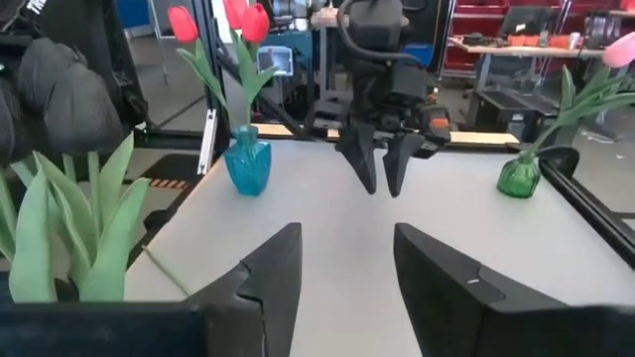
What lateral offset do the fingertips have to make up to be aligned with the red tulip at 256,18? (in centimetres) 9.3 cm to the left
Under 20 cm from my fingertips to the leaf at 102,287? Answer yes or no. yes
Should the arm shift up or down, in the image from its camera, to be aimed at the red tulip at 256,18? up
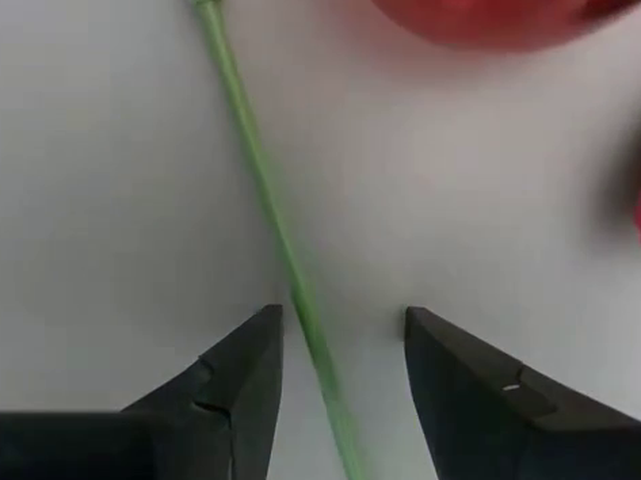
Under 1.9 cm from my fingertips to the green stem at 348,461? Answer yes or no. no
